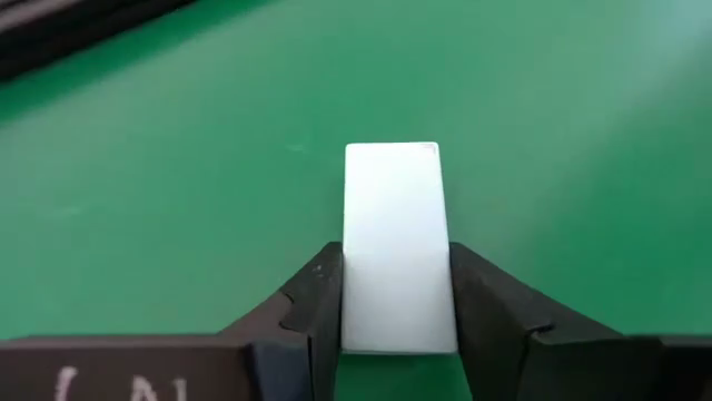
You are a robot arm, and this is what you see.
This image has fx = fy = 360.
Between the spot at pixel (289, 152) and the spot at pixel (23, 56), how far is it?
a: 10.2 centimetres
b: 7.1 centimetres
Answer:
a
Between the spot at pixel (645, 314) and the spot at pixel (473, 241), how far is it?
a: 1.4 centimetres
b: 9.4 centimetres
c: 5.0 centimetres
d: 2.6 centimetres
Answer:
c
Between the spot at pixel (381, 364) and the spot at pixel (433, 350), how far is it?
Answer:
2.3 centimetres
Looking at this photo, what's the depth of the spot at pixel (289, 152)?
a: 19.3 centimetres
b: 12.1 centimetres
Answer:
b
